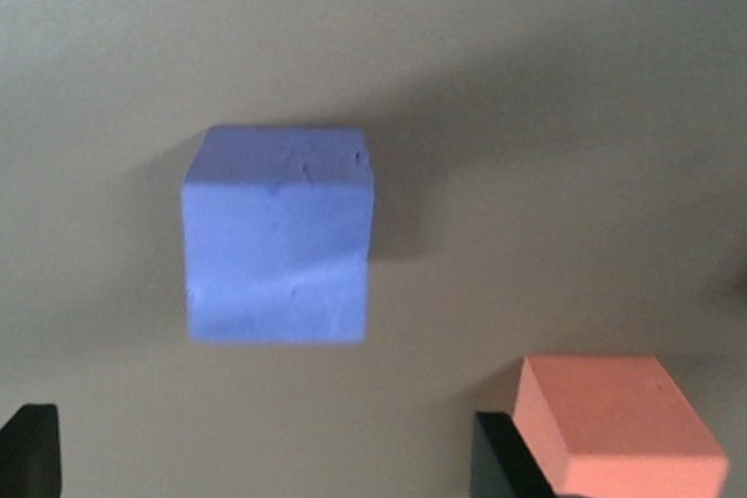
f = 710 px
<question>Relative to the gripper, is the orange cube at (x=613, y=435) positioned on the left or the right in this image?</question>
<answer>Right</answer>
<question>To end up at the blue block at (x=278, y=200), should the orange cube at (x=613, y=435) be nudged left or right?</question>
<answer>Left</answer>
<question>Which vertical direction in the image is the blue block at (x=278, y=200) from the orange cube at (x=613, y=435)? Answer up or down.</question>
<answer>Up</answer>
